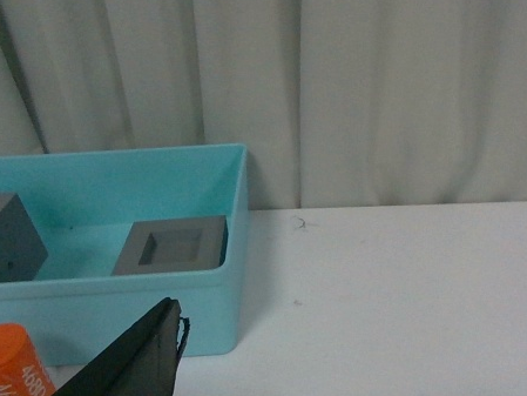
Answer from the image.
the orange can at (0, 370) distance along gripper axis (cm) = 13.4
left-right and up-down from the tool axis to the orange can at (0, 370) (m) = 0.218 to the left; 0.186 down
